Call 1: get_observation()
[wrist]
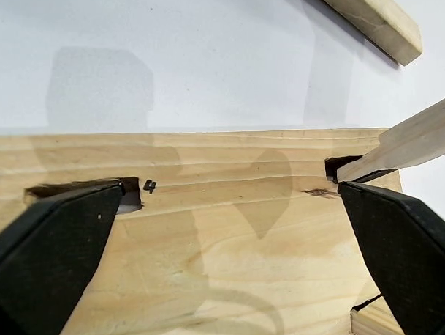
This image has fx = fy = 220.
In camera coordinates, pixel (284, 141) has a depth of 15 centimeters.
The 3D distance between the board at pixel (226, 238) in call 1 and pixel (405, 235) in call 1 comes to 7 centimeters.
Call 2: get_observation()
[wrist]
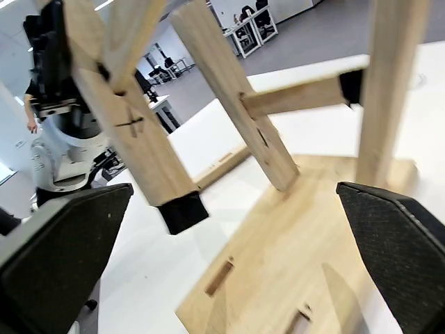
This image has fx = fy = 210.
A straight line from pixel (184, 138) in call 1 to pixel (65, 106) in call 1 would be 6 centimeters long.
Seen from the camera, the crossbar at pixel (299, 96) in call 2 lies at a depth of 18 centimeters.
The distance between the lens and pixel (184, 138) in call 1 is 12 centimeters.
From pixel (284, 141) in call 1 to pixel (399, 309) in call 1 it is 10 centimeters.
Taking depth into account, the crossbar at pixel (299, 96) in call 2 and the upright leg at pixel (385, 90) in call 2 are 7 centimeters apart.
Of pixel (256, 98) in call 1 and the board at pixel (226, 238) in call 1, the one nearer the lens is the board at pixel (226, 238) in call 1.
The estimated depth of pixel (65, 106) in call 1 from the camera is 11 centimeters.
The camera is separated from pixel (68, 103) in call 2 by 19 centimeters.
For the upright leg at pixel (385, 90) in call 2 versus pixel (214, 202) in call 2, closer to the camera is the upright leg at pixel (385, 90) in call 2.
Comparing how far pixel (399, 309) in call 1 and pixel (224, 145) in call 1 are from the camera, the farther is pixel (224, 145) in call 1.
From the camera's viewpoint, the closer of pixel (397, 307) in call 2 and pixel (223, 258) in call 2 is pixel (397, 307) in call 2.
